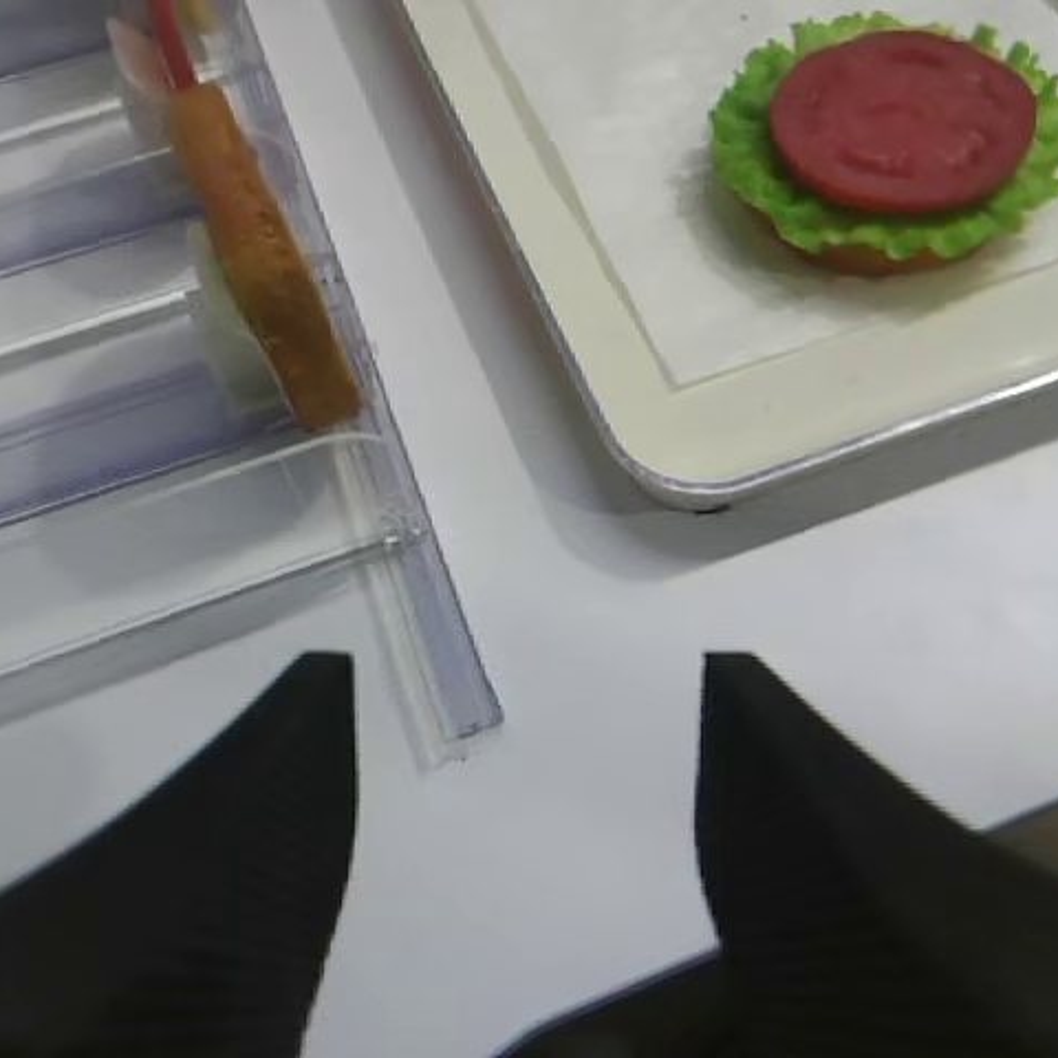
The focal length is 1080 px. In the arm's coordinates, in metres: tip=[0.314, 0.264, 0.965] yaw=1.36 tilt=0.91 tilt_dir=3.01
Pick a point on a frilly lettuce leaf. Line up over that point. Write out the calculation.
Frilly lettuce leaf: at (803, 219)
Where the gripper would land: (590, 936)
Error right in the picture ~ 0.076 m
Error up in the picture ~ 0.208 m
Picture right, in the arm's axes = (cos(yaw), sin(yaw)) = (cos(1.36), sin(1.36)) = (0.209, 0.978)
Picture up, in the arm's axes = (-sin(yaw), cos(yaw)) = (-0.978, 0.209)
Move = error right * picture right + error up * picture up = 0.076 * (0.209, 0.978) + 0.208 * (-0.978, 0.209) = (-0.188, 0.118) m
Goal = tip + move = (0.314, 0.264) + (-0.188, 0.118) = (0.126, 0.382) m
Distance to move = sqrt((-0.188)**2 + 0.118**2) = 0.222 m
Lined up before the move (within 0.02 m)? 0.222 >= 0.02, so no
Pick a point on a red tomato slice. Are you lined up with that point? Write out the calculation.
Red tomato slice: at (891, 122)
Where the gripper would land: (590, 936)
Error right in the picture ~ 0.107 m
Error up in the picture ~ 0.239 m
Picture right, in the arm's axes = (cos(yaw), sin(yaw)) = (cos(1.36), sin(1.36)) = (0.209, 0.978)
Picture up, in the arm's axes = (-sin(yaw), cos(yaw)) = (-0.978, 0.209)
Move = error right * picture right + error up * picture up = 0.107 * (0.209, 0.978) + 0.239 * (-0.978, 0.209) = (-0.211, 0.155) m
Goal = tip + move = (0.314, 0.264) + (-0.211, 0.155) = (0.103, 0.419) m
Distance to move = sqrt((-0.211)**2 + 0.155**2) = 0.262 m
Lined up (within 0.02 m)? 0.262 >= 0.02, so no
